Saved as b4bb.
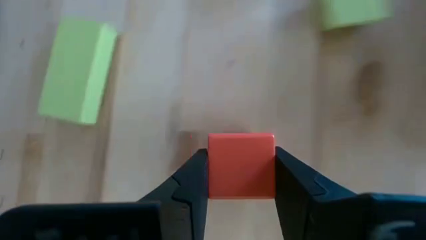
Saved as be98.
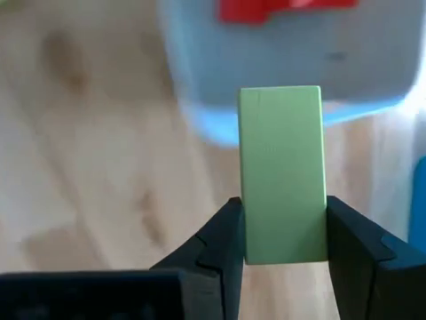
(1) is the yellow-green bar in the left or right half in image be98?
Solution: Right
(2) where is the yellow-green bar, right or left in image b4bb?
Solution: Left
